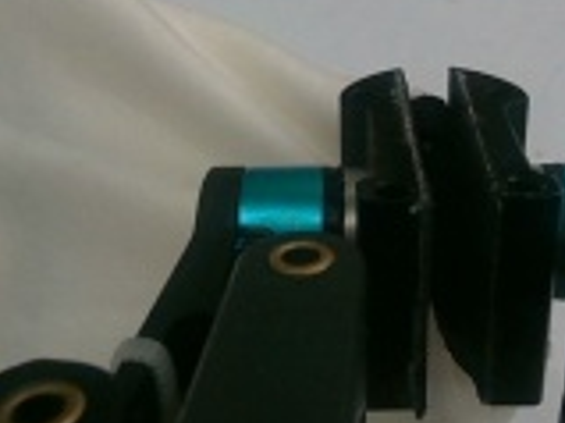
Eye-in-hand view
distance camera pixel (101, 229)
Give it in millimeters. About 177 millimeters
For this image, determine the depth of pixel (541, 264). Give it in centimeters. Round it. About 8 centimeters
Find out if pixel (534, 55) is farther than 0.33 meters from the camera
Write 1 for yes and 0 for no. 0
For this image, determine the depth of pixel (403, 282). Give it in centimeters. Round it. About 8 centimeters
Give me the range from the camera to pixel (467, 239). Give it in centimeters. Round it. About 9 centimeters
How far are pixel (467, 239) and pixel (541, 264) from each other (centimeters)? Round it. About 1 centimeter
